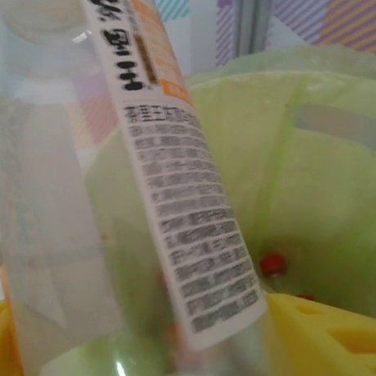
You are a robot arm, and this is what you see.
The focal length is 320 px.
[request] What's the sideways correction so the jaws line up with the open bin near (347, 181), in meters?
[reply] 0.174 m right
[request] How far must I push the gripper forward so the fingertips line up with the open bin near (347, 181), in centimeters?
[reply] 18.9 cm
